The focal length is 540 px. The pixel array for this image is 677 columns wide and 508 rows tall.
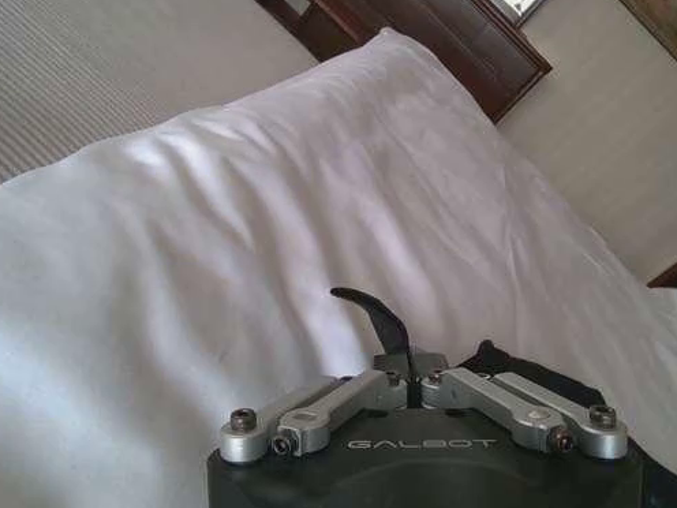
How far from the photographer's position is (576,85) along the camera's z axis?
3.077m

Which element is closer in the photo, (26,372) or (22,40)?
(26,372)

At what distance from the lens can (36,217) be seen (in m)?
0.220

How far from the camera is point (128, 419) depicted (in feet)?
0.601

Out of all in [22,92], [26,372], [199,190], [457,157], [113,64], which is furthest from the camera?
[457,157]

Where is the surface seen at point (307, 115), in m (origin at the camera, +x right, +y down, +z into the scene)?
(-0.027, -0.126, 0.489)

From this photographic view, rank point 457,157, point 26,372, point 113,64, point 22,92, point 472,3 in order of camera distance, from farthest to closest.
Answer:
point 472,3 → point 457,157 → point 113,64 → point 22,92 → point 26,372

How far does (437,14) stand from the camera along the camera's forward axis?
266.4 centimetres

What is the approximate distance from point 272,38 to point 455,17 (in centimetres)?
176.4

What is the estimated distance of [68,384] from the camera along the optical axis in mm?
178

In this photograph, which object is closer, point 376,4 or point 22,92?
point 22,92

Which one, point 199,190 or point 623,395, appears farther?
point 623,395

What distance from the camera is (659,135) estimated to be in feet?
10.107

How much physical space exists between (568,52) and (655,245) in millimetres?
1369

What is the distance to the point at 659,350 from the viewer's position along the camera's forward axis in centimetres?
86.2

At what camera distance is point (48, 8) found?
66.2 cm

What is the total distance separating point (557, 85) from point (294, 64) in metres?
2.444

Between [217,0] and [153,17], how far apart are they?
0.333m

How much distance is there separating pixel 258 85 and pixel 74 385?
2.819 feet

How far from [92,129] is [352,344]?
1.357 ft

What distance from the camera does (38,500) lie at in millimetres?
154

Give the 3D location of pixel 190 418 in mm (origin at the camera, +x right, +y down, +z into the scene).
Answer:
(-53, 59, 198)

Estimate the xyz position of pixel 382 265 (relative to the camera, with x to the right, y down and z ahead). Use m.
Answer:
(0.032, 0.008, 0.387)
